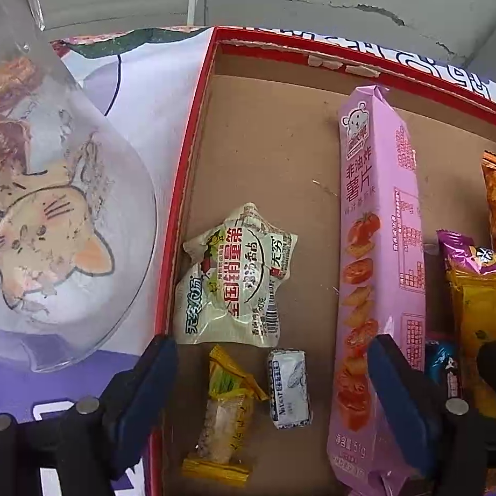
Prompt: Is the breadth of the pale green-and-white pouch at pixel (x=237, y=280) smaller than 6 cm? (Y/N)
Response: Y

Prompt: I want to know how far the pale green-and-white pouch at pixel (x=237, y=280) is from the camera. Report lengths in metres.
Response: about 0.143 m

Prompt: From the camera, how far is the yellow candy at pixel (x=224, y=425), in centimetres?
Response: about 13.5 cm

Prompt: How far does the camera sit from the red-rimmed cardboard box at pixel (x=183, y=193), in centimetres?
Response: about 14.8 cm

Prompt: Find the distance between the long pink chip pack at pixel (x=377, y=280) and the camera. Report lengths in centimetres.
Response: about 14.5 cm

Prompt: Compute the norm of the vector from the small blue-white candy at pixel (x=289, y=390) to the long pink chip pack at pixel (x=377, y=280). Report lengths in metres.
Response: about 0.065 m

